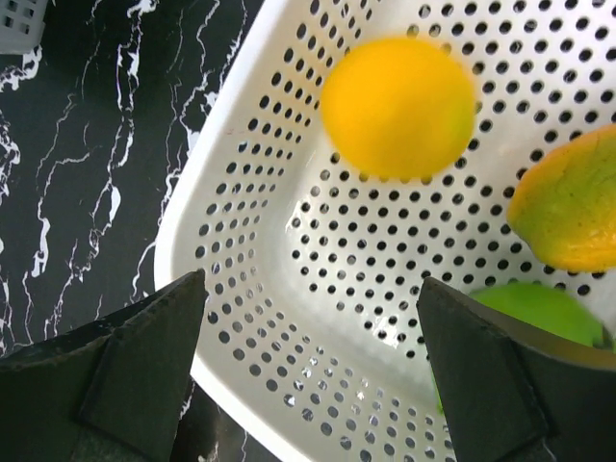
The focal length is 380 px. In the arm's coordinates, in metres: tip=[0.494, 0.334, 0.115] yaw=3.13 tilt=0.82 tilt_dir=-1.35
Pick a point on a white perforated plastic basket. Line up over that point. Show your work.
White perforated plastic basket: pixel (315, 252)
Going straight down, the gripper lands at: (345, 254)
Error right in the image ≈ -0.021 m
Error up in the image ≈ 0.000 m
Image right, in the arm's axes = (cos(yaw), sin(yaw)) = (cos(3.13), sin(3.13)) = (-1.000, 0.012)
Image up, in the arm's axes = (-sin(yaw), cos(yaw)) = (-0.012, -1.000)
Move = error right × image right + error up × image up = -0.021 × (-1.000, 0.012) + 0.000 × (-0.012, -1.000) = (0.021, 0.000) m
Target = tip + move = (0.494, 0.334) + (0.021, 0.000) = (0.515, 0.334) m
Distance to move = √(0.021² + 0.000²) = 0.021 m
Lined up to begin with (within 0.02 m)? 0.021 ≥ 0.02, so no
